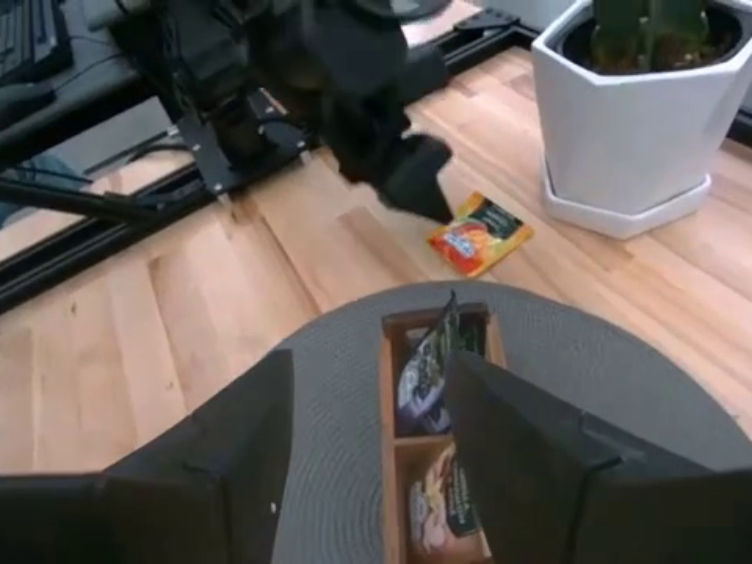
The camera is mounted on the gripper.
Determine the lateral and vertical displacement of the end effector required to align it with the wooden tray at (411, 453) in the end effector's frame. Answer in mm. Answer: Right: 39 millimetres / down: 145 millimetres
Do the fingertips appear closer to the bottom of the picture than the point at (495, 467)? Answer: No
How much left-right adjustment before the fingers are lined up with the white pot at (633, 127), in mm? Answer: Right: 193 millimetres
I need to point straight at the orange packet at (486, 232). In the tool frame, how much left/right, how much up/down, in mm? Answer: Right: 129 millimetres / down: 58 millimetres
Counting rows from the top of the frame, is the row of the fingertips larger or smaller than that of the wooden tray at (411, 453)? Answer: Smaller
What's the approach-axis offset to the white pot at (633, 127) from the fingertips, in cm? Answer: Around 25.6 centimetres
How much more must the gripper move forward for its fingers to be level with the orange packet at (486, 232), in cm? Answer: Around 34.0 centimetres
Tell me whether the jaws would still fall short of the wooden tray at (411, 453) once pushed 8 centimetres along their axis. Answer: Yes
